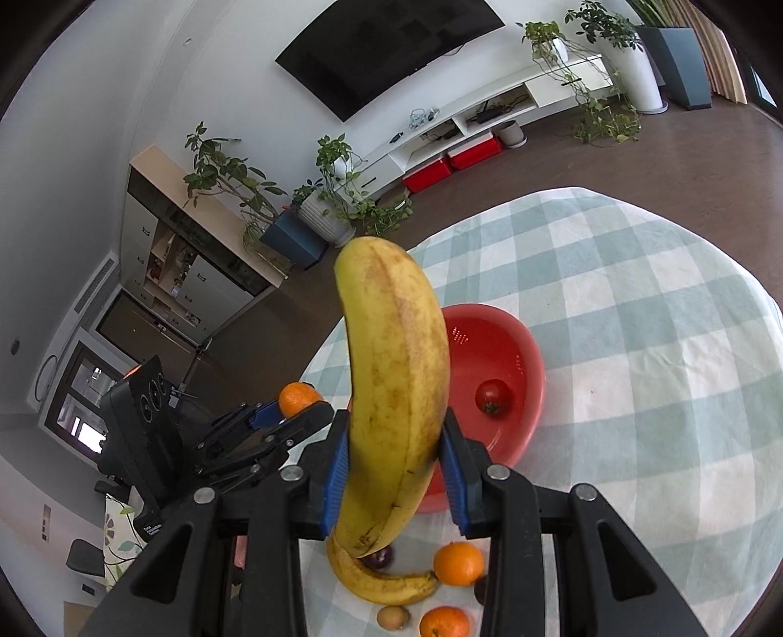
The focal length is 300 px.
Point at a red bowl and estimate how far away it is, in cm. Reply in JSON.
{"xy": [490, 346], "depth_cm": 26.8}
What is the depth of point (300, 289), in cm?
251.1
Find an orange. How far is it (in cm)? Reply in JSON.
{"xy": [458, 565], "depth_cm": 16.5}
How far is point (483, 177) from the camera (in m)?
1.53
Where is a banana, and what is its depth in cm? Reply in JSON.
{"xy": [398, 341], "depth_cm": 8.8}
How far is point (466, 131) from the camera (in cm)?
146.0
